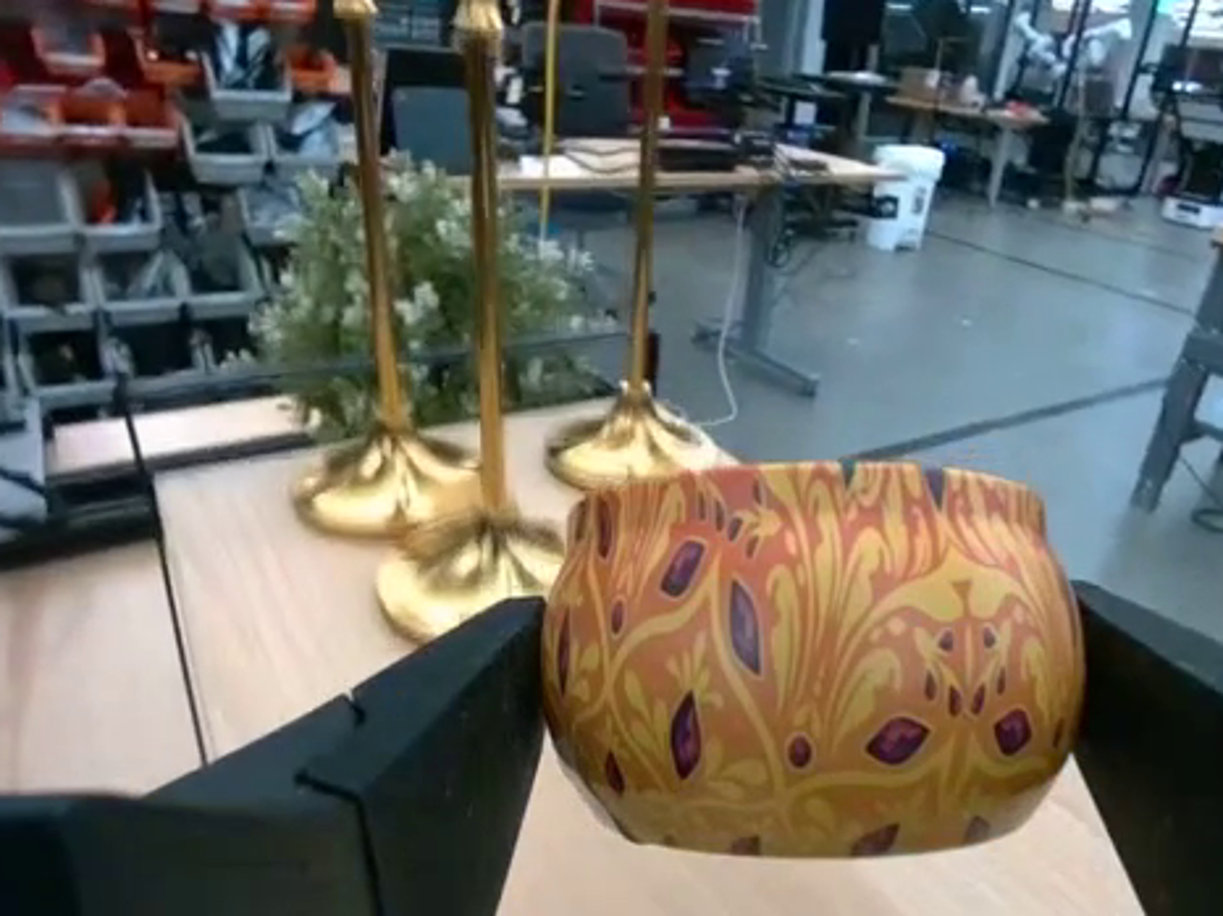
### Quick check: width of the orange patterned candle located at 807,652? (in cm)
3.5 centimetres

### I need the length of the orange patterned candle located at 807,652. (in cm)
5.5 centimetres

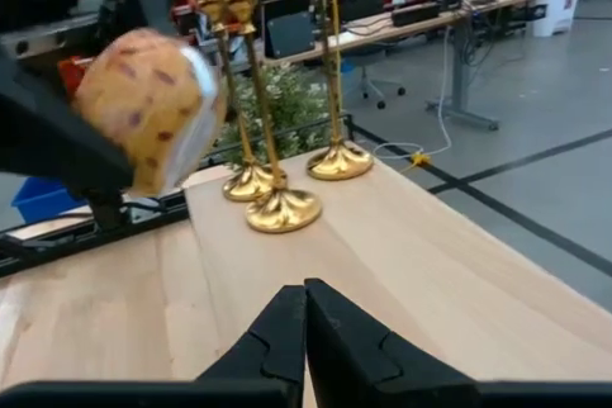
### Quick check: width of the orange patterned round candle tin located at 148,108? (in cm)
4.7 centimetres

